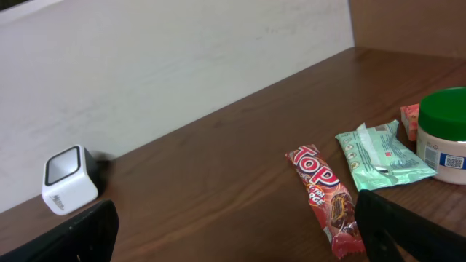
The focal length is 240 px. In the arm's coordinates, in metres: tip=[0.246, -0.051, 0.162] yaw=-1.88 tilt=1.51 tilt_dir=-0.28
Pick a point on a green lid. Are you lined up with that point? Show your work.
Green lid: at (445, 126)
Spot straight below the gripper: below the picture
Gap right in the picture ≈ 0.169 m
Gap up in the picture ≈ 0.118 m
Picture right, in the arm's axes = (cos(yaw), sin(yaw)) = (cos(-1.88), sin(-1.88)) = (-0.304, -0.953)
Picture up, in the arm's axes = (-sin(yaw), cos(yaw)) = (0.953, -0.304)
Move = gap right × picture right + gap up × picture up = 0.169 × (-0.304, -0.953) + 0.118 × (0.953, -0.304) = (0.061, -0.197) m
Target = tip + move = (0.246, -0.051) + (0.061, -0.197) = (0.307, -0.248) m
Distance to move = √(0.061² + (-0.197)²) = 0.206 m
Lined up (within 0.02 m)? 0.206 ≥ 0.02, so no
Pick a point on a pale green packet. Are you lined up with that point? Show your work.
Pale green packet: at (382, 154)
Spot straight below the gripper: below the picture
Gap right in the picture ≈ 0.133 m
Gap up in the picture ≈ 0.154 m
Picture right, in the arm's axes = (cos(yaw), sin(yaw)) = (cos(-1.88), sin(-1.88)) = (-0.304, -0.953)
Picture up, in the arm's axes = (-sin(yaw), cos(yaw)) = (0.953, -0.304)
Move = gap right × picture right + gap up × picture up = 0.133 × (-0.304, -0.953) + 0.154 × (0.953, -0.304) = (0.106, -0.174) m
Target = tip + move = (0.246, -0.051) + (0.106, -0.174) = (0.352, -0.225) m
Distance to move = √(0.106² + (-0.174)²) = 0.204 m
Lined up (within 0.02 m)? 0.204 ≥ 0.02, so no
